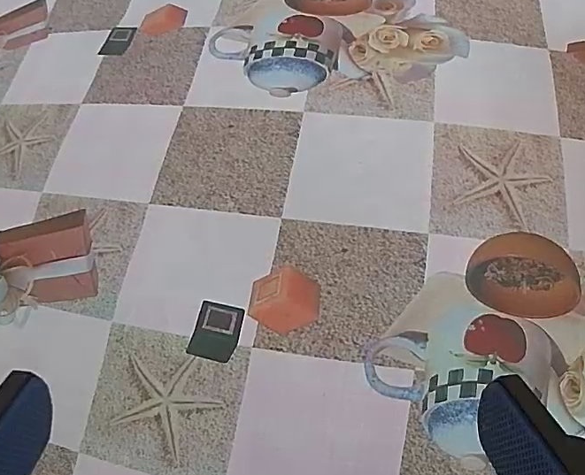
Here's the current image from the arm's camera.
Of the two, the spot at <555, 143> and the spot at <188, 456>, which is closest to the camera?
spot at <188, 456>
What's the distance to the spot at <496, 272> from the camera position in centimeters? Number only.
22.3
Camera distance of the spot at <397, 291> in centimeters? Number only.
22.5
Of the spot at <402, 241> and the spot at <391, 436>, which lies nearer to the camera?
spot at <391, 436>
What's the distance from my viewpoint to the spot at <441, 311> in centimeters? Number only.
21.8
